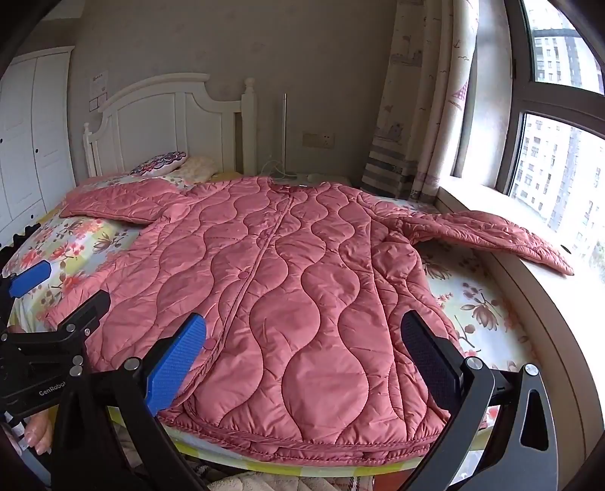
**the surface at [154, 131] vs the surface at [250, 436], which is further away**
the surface at [154, 131]

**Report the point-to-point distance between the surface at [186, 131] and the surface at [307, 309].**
1366 mm

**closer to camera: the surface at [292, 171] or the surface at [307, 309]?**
the surface at [307, 309]

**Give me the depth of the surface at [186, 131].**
1133 mm

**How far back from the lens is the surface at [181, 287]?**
244 mm

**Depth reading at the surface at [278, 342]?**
202 mm

